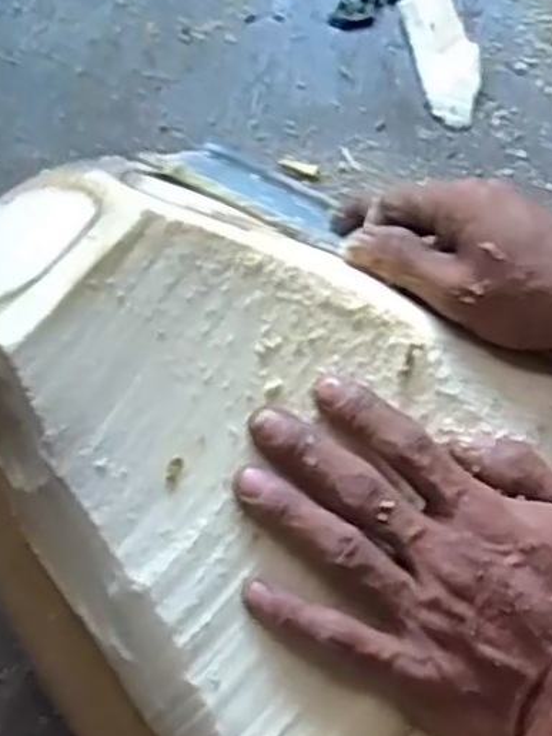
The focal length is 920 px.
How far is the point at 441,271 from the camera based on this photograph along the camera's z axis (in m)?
0.41

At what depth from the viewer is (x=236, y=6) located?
68.9cm

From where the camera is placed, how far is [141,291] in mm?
391

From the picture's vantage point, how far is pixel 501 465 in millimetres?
378

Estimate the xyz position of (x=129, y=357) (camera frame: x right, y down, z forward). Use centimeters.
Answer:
(-5.8, -0.5, 38.7)

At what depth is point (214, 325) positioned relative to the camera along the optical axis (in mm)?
395

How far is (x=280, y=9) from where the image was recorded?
0.68 m

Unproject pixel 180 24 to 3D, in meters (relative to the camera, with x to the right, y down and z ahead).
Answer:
(-0.068, -0.255, 0.687)

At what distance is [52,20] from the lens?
0.70 metres

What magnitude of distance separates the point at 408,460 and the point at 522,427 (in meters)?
0.06

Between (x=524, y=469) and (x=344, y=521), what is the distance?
0.08 m

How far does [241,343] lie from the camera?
0.40 m

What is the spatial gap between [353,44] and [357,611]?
44.1cm

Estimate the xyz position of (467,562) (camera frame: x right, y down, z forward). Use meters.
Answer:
(0.076, 0.076, 0.360)

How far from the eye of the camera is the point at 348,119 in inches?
25.11
